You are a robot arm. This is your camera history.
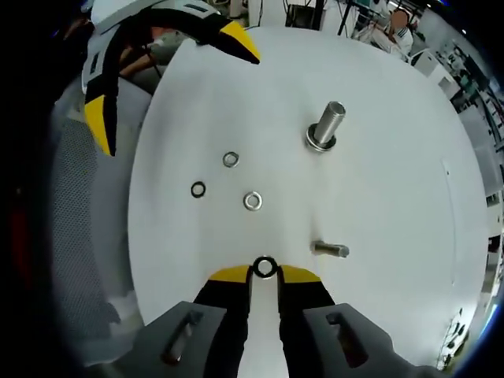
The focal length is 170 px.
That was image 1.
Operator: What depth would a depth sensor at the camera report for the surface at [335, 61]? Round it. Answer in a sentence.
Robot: The camera sees the surface at [335, 61] at a depth of 0.24 meters.
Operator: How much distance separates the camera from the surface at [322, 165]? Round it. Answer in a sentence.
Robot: Seen from the camera, the surface at [322, 165] lies at a depth of 0.18 meters.
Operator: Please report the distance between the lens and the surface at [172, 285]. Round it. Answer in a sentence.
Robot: In camera coordinates, the surface at [172, 285] has a depth of 0.15 meters.
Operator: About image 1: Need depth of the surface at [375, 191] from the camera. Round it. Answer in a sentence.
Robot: The camera sees the surface at [375, 191] at a depth of 0.17 meters.
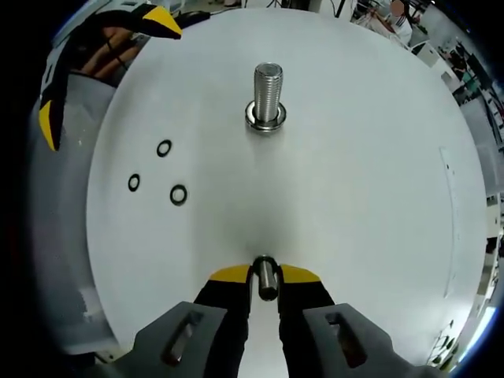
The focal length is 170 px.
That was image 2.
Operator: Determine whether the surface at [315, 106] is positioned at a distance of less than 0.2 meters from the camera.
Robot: Yep
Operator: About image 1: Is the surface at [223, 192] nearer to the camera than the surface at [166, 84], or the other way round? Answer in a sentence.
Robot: Checking the surface at [166, 84] against the surface at [223, 192], the one with less depth is the surface at [223, 192].
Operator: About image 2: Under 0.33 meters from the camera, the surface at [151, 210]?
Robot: Yep
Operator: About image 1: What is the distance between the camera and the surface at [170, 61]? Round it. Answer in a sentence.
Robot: The distance from the camera to the surface at [170, 61] is 0.25 meters.
